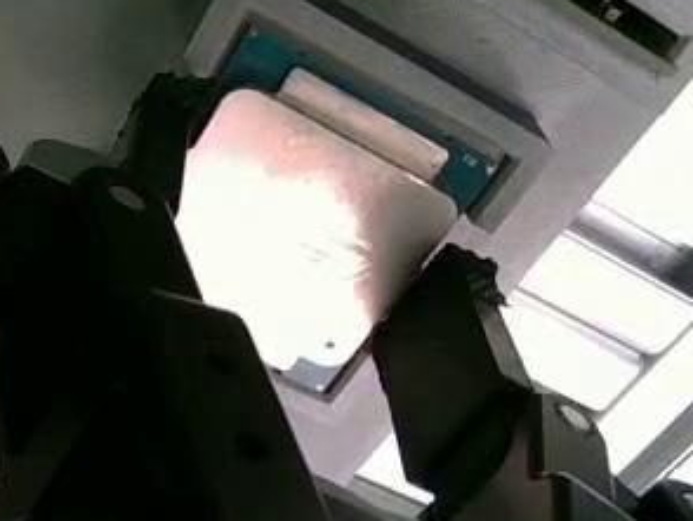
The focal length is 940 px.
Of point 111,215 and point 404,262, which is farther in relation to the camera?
point 404,262

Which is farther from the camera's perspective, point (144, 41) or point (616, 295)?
point (616, 295)

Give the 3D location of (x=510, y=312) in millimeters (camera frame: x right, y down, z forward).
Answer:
(32, 10, 189)

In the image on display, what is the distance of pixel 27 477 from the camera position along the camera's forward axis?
94mm

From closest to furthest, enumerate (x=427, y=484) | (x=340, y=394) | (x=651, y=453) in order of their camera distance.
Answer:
(x=427, y=484), (x=340, y=394), (x=651, y=453)

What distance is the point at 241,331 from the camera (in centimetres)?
9.2

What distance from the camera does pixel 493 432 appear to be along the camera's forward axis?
0.401 ft

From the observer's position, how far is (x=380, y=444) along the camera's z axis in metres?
0.195

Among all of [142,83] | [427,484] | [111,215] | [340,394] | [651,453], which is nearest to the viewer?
[111,215]

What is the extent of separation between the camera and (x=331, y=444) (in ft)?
0.627

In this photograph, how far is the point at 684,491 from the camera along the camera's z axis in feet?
0.379

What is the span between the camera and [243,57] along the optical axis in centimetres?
13.8

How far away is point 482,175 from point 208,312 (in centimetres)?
7.0

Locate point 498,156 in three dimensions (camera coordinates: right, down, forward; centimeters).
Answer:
(2.4, -1.6, 15.1)

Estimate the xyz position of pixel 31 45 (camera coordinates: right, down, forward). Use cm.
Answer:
(-5.0, -3.4, 14.5)

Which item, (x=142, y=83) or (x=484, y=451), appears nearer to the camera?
(x=484, y=451)

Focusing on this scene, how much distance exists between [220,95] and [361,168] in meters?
0.024

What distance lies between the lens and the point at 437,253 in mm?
157

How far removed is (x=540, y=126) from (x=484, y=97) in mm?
15

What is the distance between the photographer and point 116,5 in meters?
0.144

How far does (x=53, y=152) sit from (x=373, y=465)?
11.1cm

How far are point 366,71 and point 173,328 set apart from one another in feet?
0.222

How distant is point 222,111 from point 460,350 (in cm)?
4.9
